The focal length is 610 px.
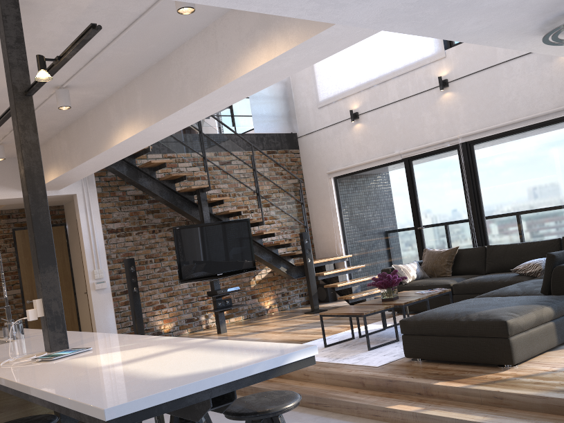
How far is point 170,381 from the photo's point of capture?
80.1 inches

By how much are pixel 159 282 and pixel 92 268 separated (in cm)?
98

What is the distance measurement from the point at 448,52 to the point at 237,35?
4.86m

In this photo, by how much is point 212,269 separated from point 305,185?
3.01 m

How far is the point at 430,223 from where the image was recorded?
868 cm

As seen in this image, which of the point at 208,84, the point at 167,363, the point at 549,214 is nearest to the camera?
the point at 167,363

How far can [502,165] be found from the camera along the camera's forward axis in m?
7.70

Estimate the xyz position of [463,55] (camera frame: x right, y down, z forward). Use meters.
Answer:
(2.35, -2.03, 7.93)

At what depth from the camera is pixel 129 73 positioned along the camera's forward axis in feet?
16.7

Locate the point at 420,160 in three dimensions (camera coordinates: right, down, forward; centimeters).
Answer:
(198, -72, 873)

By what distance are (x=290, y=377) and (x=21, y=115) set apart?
3.15m

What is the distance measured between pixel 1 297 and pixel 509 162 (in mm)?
7407

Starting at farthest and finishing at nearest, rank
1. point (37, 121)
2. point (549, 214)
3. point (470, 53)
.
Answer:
point (470, 53)
point (549, 214)
point (37, 121)

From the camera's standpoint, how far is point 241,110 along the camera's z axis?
10.2 meters

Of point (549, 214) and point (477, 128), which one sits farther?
point (477, 128)

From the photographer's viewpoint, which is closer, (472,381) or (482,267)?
(472,381)

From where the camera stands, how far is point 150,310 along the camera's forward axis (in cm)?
866

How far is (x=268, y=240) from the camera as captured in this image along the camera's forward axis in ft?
33.0

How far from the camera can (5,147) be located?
7.17 m

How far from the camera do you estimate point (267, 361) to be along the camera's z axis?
2.13m

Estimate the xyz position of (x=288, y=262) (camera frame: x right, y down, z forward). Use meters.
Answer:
(0.11, 0.79, 9.57)

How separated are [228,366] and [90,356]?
1.09 meters

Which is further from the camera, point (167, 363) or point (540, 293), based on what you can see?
point (540, 293)
